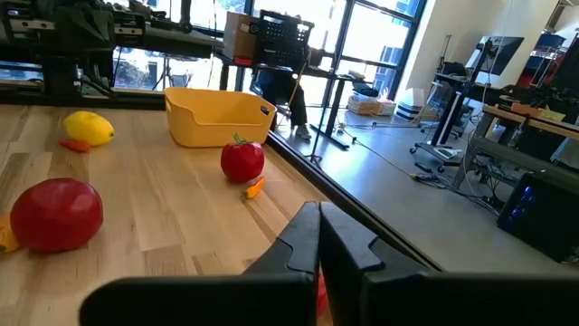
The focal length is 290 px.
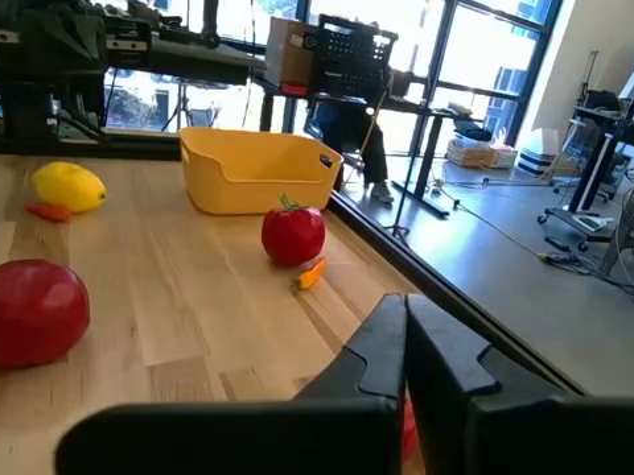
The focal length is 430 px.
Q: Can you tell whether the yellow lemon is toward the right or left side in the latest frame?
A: left
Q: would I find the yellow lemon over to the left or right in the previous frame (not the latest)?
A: left
